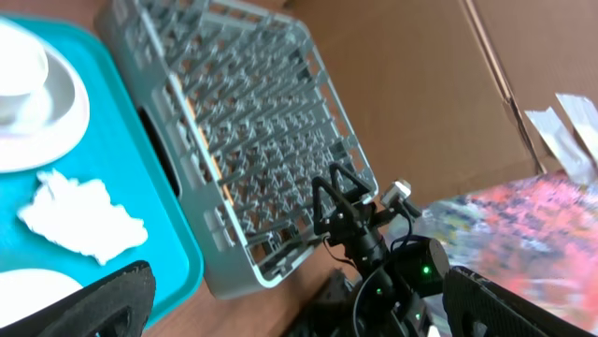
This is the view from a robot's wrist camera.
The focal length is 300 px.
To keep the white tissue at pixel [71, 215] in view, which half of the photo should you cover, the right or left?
Right
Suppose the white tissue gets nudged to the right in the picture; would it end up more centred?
Yes
